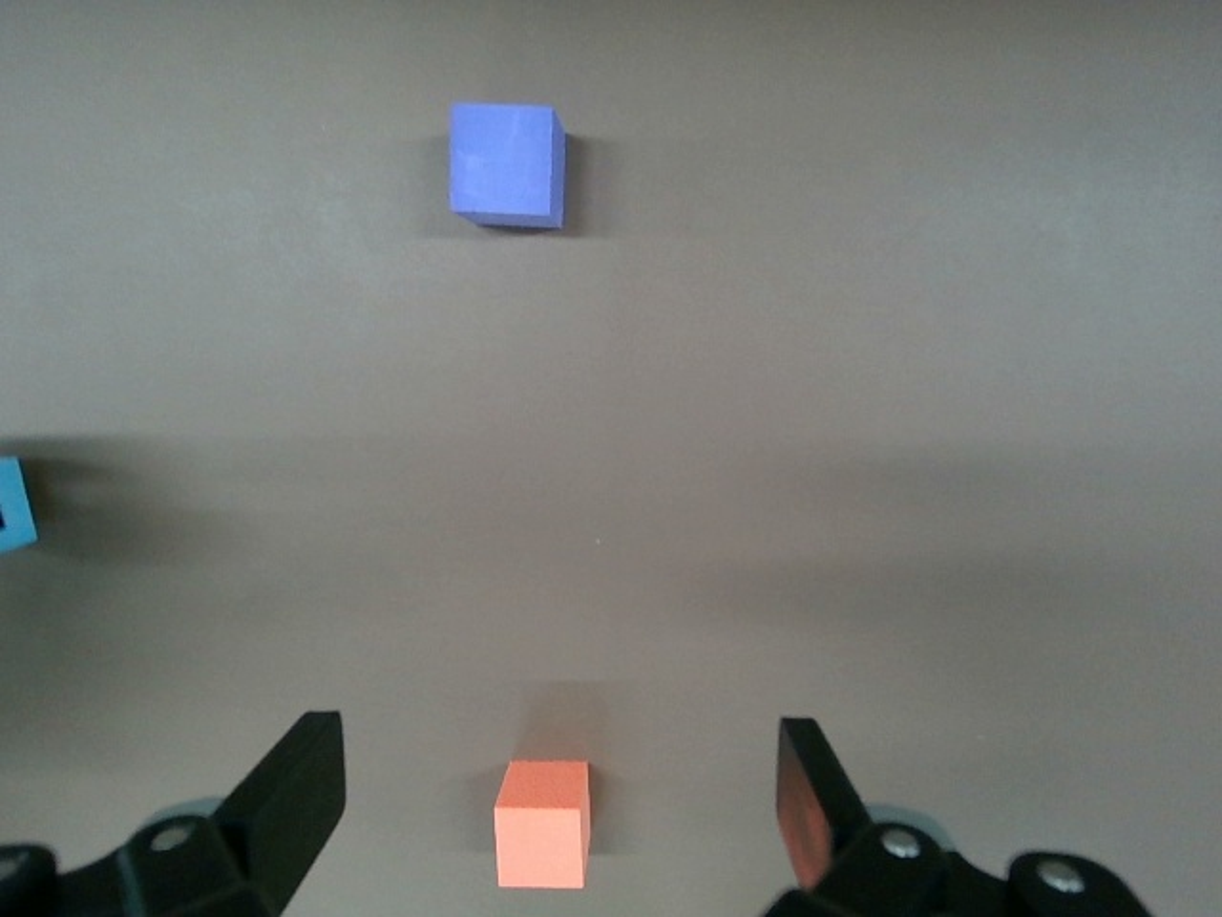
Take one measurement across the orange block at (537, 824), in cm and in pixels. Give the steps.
Actual size ≈ 6.5 cm
Endpoints: (495, 824), (589, 824)
Size in pixels = 589 - 495 = 94 px
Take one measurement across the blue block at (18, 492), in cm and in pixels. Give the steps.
Actual size ≈ 6.2 cm
Endpoints: (18, 461), (18, 547)
Size in pixels = 547 - 461 = 86 px
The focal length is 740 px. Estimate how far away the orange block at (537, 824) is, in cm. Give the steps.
Distance from the camera = focal length × actual size / size in pixels = 740 × 6.5 / 94 = 51.2 cm
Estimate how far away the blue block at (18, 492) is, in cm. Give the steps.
Distance from the camera = focal length × actual size / size in pixels = 740 × 6.2 / 86 = 53.3 cm
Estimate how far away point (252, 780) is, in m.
0.12
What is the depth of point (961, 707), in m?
0.54
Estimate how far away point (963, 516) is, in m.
0.52
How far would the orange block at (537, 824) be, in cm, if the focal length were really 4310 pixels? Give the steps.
Distance from the camera = focal length × actual size / size in pixels = 4310 × 6.5 / 94 = 298.0 cm
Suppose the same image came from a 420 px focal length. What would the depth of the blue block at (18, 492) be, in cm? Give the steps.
Distance from the camera = focal length × actual size / size in pixels = 420 × 6.2 / 86 = 30.3 cm
